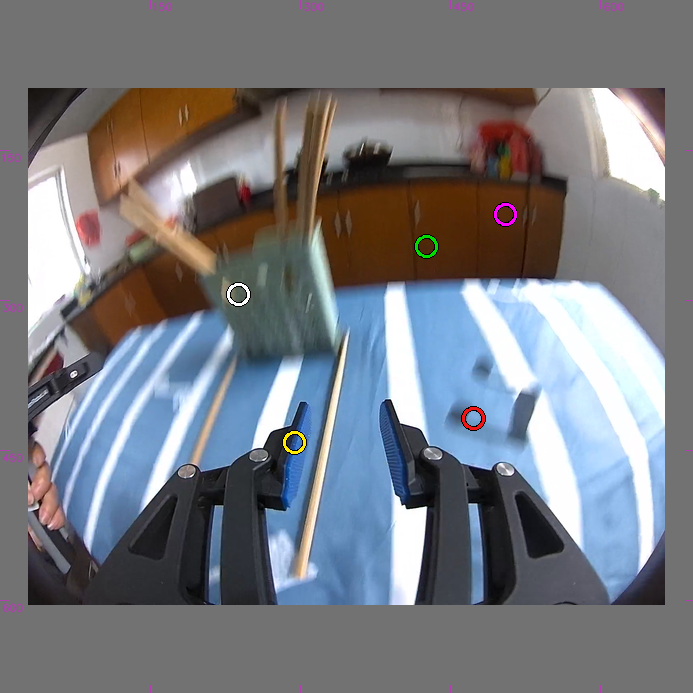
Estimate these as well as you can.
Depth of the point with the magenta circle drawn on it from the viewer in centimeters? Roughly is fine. 109 cm
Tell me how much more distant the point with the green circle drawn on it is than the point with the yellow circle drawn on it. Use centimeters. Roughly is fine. 121 cm
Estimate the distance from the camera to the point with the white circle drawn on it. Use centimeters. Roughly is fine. 23 cm
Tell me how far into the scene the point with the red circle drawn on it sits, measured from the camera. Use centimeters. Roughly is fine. 20 cm
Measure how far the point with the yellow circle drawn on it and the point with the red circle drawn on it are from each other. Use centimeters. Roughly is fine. 18 cm
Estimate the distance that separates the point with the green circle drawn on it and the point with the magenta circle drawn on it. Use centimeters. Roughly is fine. 57 cm
